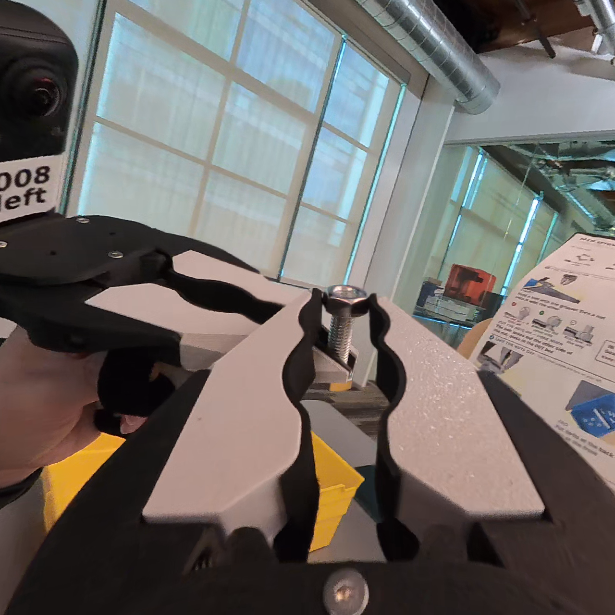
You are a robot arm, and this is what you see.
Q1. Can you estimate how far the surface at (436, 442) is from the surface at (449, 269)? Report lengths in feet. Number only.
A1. 16.0

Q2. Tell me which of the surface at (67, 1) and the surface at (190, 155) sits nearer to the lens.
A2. surface at (67, 1)

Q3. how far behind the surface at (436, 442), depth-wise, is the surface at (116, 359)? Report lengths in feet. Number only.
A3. 0.3

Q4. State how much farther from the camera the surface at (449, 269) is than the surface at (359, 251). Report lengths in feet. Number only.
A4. 2.7

